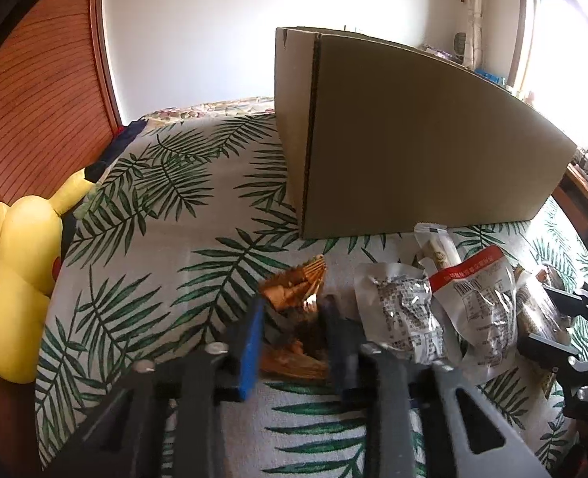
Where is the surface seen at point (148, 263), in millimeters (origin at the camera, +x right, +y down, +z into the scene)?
(-98, 16, 142)

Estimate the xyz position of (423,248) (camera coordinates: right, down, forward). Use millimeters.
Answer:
(89, 7, 151)

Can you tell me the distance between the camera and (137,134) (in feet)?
2.354

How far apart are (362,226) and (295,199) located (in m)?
0.048

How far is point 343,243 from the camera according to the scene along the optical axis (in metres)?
0.159

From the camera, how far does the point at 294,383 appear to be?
0.103 meters

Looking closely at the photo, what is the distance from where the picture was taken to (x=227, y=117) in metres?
0.293

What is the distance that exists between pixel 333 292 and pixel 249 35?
191.7 centimetres

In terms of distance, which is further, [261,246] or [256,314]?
[261,246]

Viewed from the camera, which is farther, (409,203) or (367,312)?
(409,203)

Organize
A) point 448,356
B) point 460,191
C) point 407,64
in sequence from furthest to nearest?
point 460,191 → point 448,356 → point 407,64

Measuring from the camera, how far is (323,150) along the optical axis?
0.352 feet

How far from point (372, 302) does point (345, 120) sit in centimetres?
8.9

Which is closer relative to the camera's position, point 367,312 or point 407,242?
point 367,312

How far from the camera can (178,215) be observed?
0.171 metres

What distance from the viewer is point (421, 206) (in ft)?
0.480

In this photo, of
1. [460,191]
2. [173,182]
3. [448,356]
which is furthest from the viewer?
[173,182]

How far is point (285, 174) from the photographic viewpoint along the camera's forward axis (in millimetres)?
208

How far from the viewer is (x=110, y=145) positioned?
2.292 feet

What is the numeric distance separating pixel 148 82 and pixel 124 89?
0.718ft

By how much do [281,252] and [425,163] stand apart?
0.335ft

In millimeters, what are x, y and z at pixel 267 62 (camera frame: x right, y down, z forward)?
(-206, -1332, 1487)

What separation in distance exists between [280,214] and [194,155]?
12.8 cm
